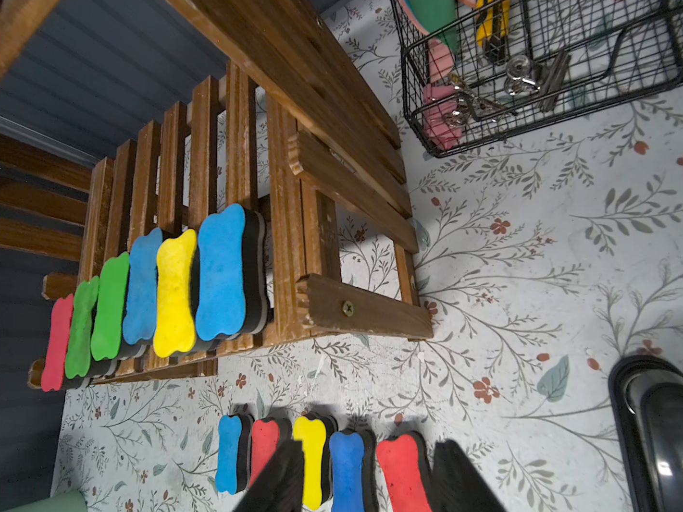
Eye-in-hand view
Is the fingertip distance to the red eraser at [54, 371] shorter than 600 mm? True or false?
True.
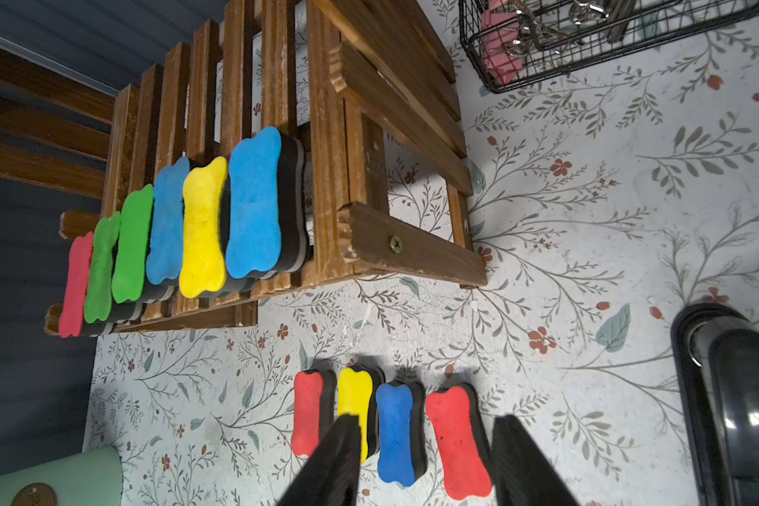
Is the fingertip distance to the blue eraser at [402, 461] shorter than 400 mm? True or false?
True.
